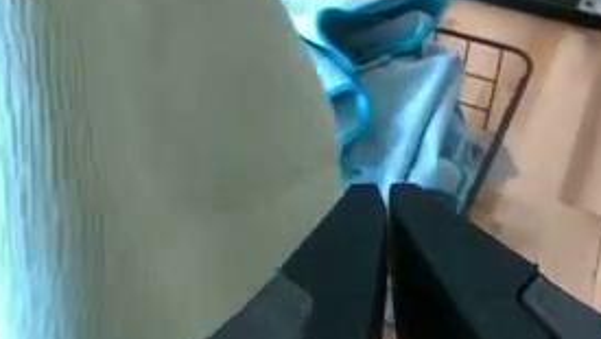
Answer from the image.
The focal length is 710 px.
<question>In three-dimensional space, how far apart are the surface at <523, 25> and the surface at <547, 291>? No need to be exact.</question>
<answer>~0.78 meters</answer>
<question>In three-dimensional space, how far apart are the surface at <521, 263> and the surface at <466, 16>? No need to be exact.</question>
<answer>~0.77 meters</answer>
<question>In three-dimensional space, how far apart are the surface at <468, 62> and the surface at <442, 307>? No need to be exact.</question>
<answer>~0.69 meters</answer>
<question>Looking at this photo, is the surface at <442, 307> farther from the camera than the surface at <466, 16>?</question>
<answer>no</answer>
<question>Give me the depth of the surface at <523, 25>. No need to be exact.</question>
<answer>~0.79 meters</answer>
<question>Determine whether the surface at <547, 291> or the surface at <411, 60> is closer to the camera.</question>
<answer>the surface at <547, 291></answer>
<question>Tell me whether the surface at <468, 62> is closer to the camera than the surface at <521, 263>.</question>
<answer>no</answer>
